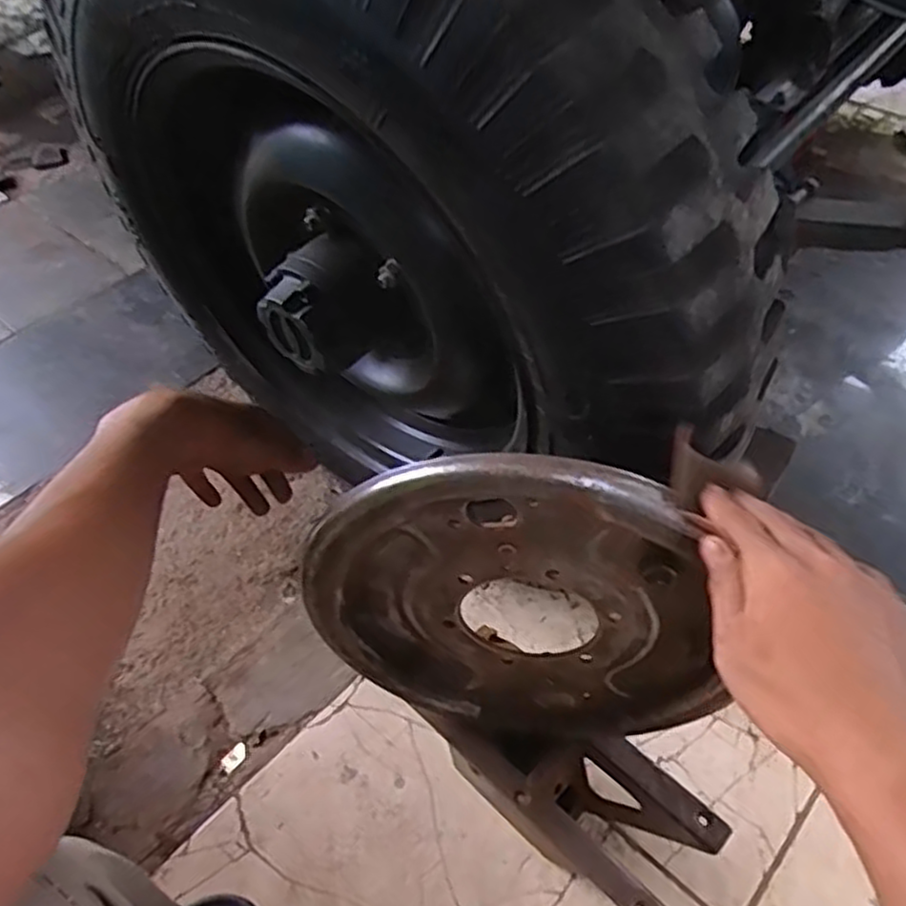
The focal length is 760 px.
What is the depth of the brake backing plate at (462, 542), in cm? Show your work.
Edge pixels: (302, 599), (710, 602)
Actual size ≈ 26.8 cm
Apparent size = √((710 − 302)² + (602 − 599)²) = 408 px
Distance = focal length × actual size / apparent size = 760 × 26.8 / 408 = 49.9 cm
